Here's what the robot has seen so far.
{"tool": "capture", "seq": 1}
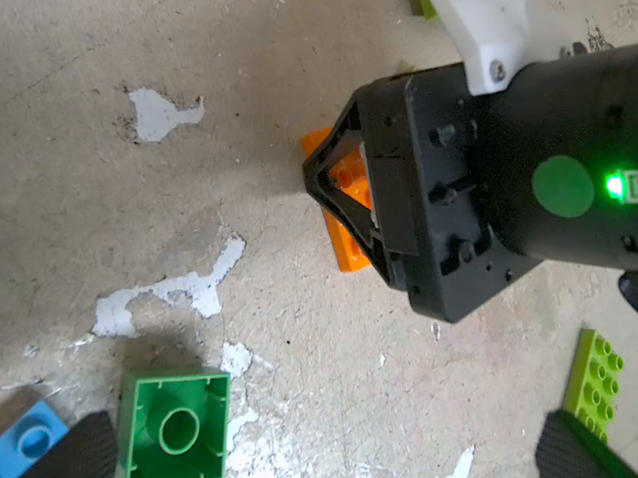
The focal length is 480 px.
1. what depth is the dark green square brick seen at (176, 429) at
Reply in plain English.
It's about 6.7 in away.
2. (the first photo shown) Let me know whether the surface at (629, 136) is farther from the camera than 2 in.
yep
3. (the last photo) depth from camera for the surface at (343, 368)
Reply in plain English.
Maybe 8.9 in.
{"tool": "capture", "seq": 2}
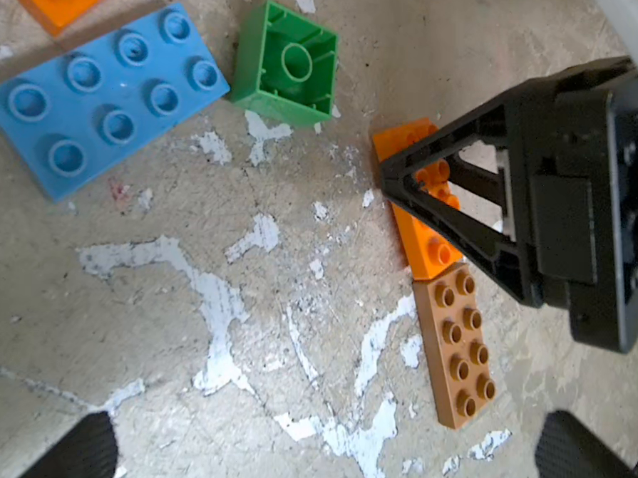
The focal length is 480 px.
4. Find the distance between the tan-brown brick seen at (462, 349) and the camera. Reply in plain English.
Close to 9.1 in.
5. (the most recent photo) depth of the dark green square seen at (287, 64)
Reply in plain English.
Around 6.6 in.
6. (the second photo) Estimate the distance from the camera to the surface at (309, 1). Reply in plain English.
Estimated at 7.5 in.
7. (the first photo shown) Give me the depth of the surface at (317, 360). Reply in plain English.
Roughly 8.6 in.
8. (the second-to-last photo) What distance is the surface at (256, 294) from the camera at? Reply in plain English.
Around 8.1 in.
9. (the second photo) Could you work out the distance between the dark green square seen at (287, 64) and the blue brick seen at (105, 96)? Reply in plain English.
About 2.5 in apart.
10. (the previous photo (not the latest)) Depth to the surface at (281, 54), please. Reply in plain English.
Maybe 8.8 in.
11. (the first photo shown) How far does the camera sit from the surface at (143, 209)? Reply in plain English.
The depth is 7.3 in.
